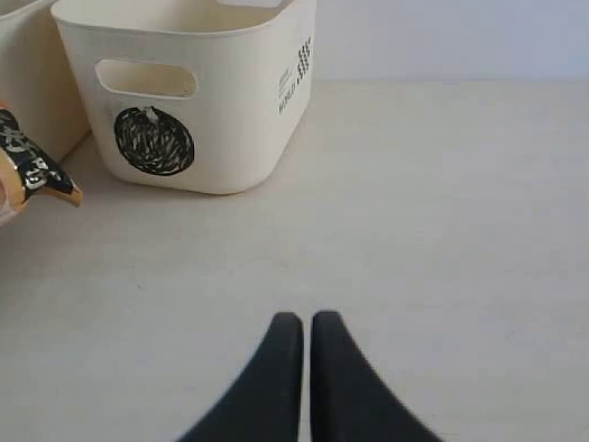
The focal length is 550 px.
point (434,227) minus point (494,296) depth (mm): 61
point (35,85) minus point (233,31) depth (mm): 79
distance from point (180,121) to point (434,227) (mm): 213
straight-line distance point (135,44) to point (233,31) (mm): 70
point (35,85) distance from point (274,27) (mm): 204
